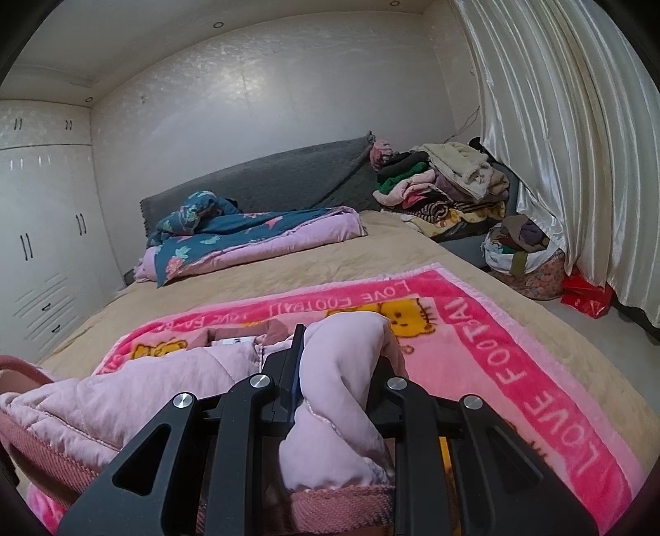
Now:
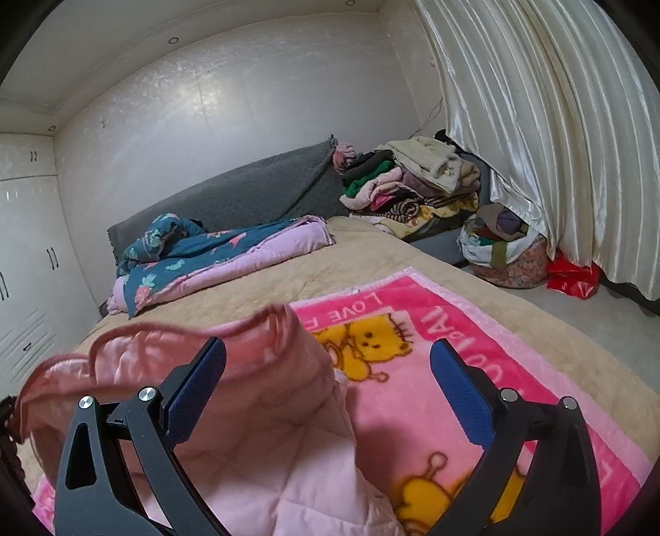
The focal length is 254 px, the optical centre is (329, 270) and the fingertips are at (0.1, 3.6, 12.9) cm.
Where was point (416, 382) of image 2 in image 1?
[436, 355]
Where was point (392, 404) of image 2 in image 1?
[416, 370]
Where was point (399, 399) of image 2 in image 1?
[422, 367]
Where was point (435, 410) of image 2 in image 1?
[452, 376]
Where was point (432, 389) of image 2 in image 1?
[450, 361]
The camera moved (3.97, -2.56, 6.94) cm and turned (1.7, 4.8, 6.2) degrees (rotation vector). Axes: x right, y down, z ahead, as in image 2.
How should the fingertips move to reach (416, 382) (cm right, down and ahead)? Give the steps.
Same point in image 1: (436, 355)
Lens distortion: too large to triangulate
Estimated depth ≈ 33.0 cm
Right of the camera ≈ 12.7 cm
Down from the camera ≈ 16.5 cm
From the fingertips = (right, down, depth) - fingertips = (12.7, 16.5, 33.0) - (0.1, 3.6, 12.9) = (12.6, 12.9, 20.1) cm
Would the fingertips close on that exact spot? no
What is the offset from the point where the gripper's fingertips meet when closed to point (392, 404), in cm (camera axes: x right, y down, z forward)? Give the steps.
Same point in image 1: (416, 370)
Lens distortion: too large to triangulate
Estimated depth ≈ 30.6 cm
Right of the camera ≈ 8.7 cm
Down from the camera ≈ 18.5 cm
From the fingertips = (right, down, depth) - fingertips = (8.7, 18.5, 30.6) - (0.1, 3.6, 12.9) = (8.6, 14.9, 17.7) cm
Would the fingertips close on that exact spot? no
